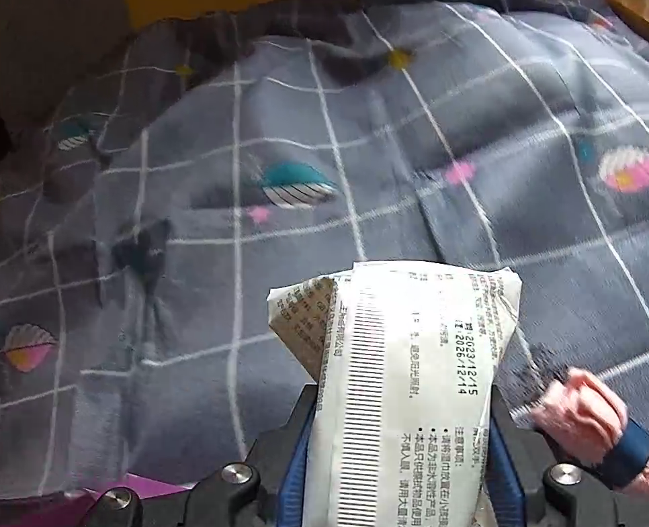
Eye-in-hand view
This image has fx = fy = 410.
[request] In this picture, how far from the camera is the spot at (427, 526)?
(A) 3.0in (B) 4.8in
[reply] A
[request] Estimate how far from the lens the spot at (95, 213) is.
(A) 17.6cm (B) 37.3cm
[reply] B
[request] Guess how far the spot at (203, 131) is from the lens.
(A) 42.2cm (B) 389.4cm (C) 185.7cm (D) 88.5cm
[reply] A
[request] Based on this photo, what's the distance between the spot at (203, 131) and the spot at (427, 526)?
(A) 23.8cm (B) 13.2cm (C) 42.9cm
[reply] C
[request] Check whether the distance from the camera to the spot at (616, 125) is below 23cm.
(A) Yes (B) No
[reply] B
